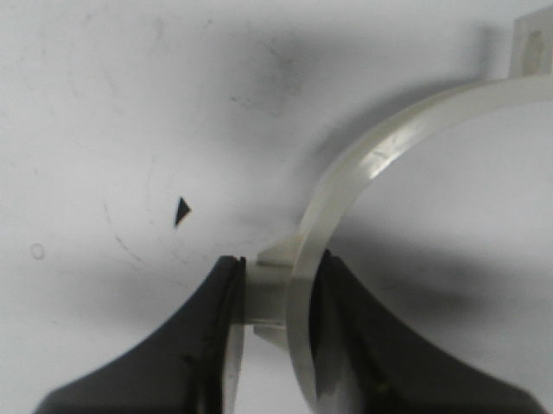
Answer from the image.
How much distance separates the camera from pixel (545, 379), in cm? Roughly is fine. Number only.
15

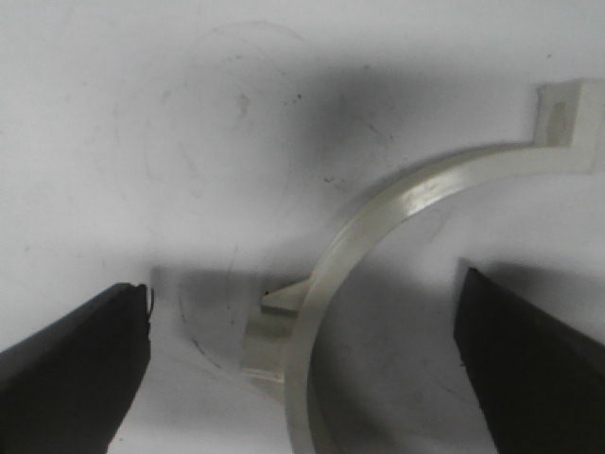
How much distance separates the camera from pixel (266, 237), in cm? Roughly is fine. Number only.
13

